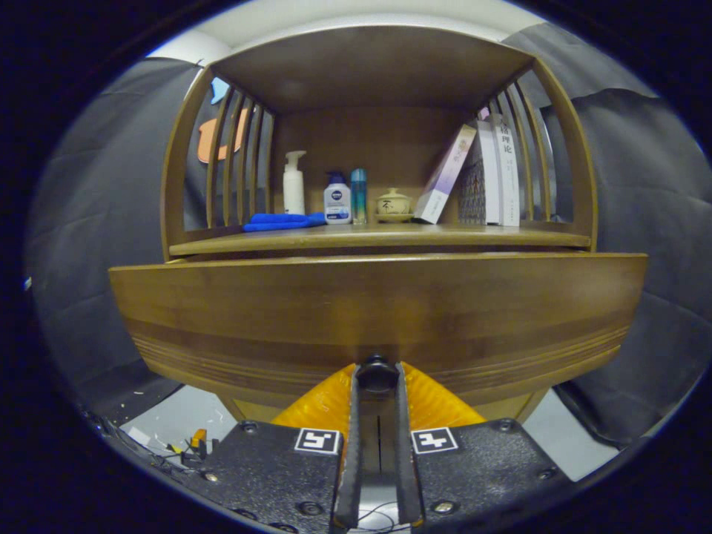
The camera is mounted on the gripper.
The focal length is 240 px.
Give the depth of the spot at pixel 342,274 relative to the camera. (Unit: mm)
The spot at pixel 342,274 sits about 139 millimetres away.

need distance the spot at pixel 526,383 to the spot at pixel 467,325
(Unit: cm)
About 10.5 centimetres apart.

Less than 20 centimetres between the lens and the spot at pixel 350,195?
no

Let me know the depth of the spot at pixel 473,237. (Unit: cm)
Maybe 20.4 centimetres.

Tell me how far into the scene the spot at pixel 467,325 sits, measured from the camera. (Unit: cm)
14.0 centimetres.

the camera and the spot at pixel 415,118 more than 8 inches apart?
yes

